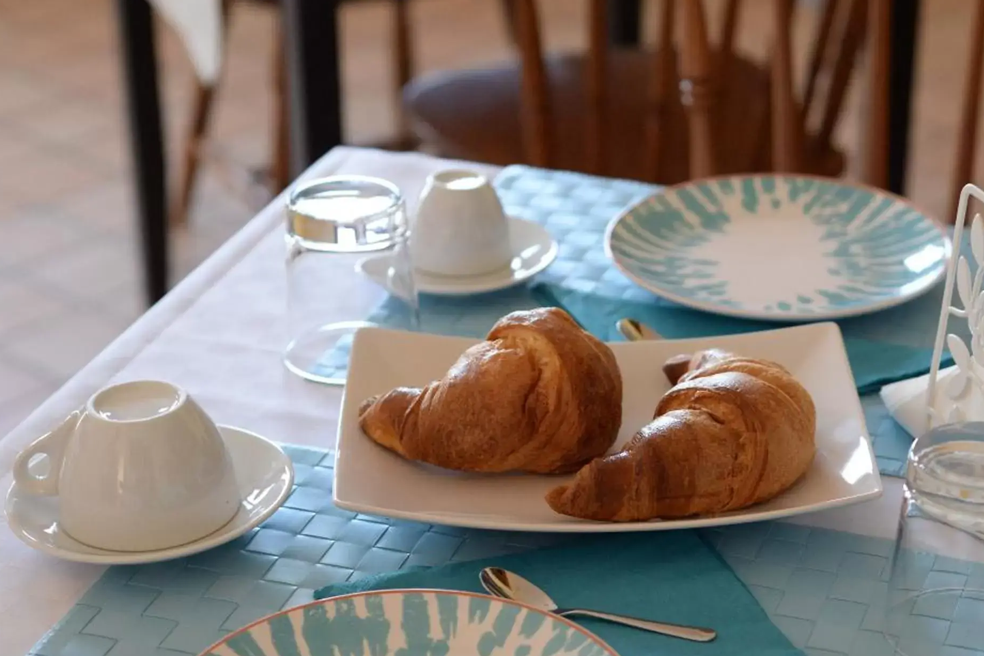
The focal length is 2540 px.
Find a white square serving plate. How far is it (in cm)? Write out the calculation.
Position in the image: (641, 400)
Edges: (338, 448), (862, 419)
Span in the image = √((862 − 338)² + (448 − 419)²) = 525 px
Actual span ≈ 25.0 cm
Depth = focal length × actual span ÷ span in the image = 2540 × 25.0 ÷ 525 = 121.0 cm
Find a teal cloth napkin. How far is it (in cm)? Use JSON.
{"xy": [666, 599], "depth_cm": 112.8}
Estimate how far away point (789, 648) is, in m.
1.097
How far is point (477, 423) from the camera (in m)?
1.176
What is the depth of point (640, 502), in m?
1.152
